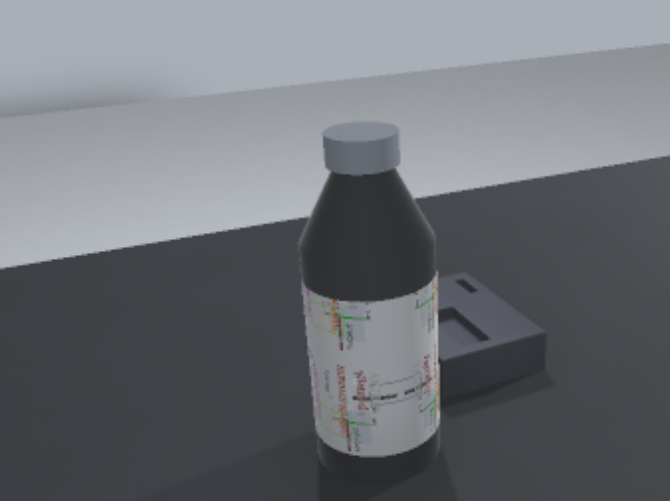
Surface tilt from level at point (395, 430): 90 deg
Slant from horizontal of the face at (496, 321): 0 deg
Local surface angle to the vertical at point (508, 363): 0 deg
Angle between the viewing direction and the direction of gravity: 67 deg
